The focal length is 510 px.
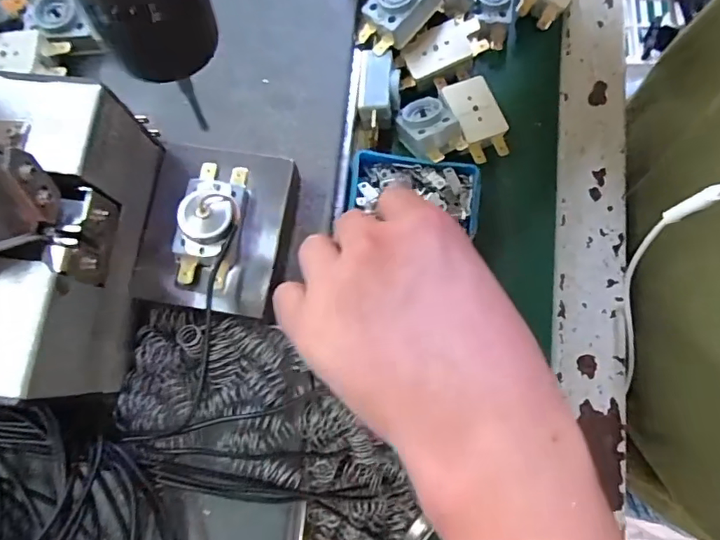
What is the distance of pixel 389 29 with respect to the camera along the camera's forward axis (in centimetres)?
28.7

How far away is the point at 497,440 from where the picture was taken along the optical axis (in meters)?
0.158

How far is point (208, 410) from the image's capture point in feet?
0.804

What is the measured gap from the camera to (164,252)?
246 mm

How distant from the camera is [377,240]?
195 mm

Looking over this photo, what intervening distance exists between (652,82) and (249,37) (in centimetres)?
26.4

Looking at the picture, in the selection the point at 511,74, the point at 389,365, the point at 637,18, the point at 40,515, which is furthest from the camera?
the point at 637,18

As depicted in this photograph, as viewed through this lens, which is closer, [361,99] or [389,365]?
[389,365]

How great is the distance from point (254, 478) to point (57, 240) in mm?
136

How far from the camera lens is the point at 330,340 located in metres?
0.185

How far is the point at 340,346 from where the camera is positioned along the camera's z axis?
0.182 meters

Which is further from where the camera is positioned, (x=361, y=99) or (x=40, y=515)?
(x=361, y=99)

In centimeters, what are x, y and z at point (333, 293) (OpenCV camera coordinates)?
(-1.0, 0.9, 19.2)

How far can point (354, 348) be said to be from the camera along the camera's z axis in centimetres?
17.9

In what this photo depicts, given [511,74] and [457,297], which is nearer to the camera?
[457,297]

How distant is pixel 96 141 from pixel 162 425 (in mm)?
133

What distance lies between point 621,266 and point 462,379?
182 millimetres

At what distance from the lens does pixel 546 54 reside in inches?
12.73

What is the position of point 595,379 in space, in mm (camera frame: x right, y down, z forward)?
(129, 60, 284)

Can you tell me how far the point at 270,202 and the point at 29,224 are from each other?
0.102 m

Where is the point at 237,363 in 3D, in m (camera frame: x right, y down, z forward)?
(-0.060, 0.045, 0.249)

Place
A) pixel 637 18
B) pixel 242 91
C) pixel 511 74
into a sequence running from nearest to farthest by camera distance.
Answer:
pixel 242 91 → pixel 511 74 → pixel 637 18

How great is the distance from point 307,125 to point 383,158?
0.152ft
